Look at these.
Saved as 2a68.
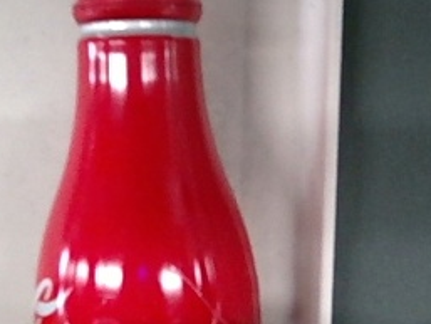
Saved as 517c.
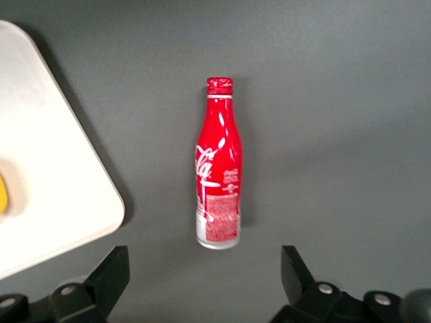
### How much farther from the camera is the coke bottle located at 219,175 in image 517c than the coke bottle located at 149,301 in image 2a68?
5.5 inches

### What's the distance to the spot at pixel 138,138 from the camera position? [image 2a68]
5.3 inches

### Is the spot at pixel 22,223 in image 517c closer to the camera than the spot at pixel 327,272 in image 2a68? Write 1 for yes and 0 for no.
0

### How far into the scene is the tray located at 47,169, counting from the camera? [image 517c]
12.5 inches

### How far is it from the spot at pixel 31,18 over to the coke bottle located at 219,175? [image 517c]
10.5 inches

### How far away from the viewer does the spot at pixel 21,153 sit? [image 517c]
12.4 inches

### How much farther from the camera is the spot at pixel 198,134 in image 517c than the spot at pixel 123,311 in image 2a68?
7.1 inches

